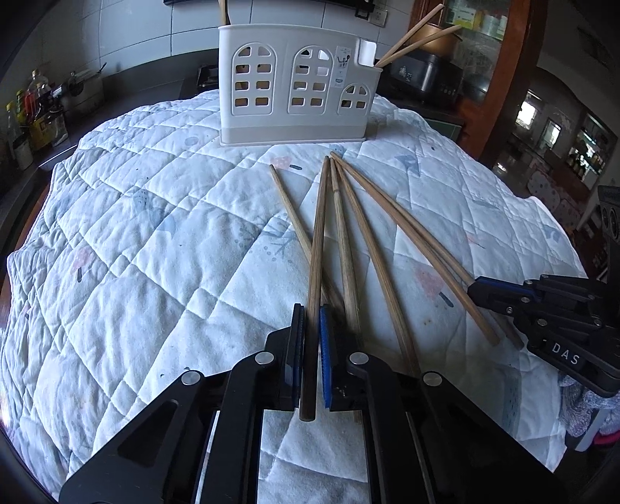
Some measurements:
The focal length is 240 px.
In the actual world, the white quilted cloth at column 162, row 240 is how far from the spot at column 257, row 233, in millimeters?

71

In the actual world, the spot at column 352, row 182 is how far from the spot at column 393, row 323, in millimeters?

142

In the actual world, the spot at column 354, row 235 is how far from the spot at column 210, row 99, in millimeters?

422

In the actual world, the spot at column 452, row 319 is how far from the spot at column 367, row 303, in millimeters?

63

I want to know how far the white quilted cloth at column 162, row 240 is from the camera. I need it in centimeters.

15

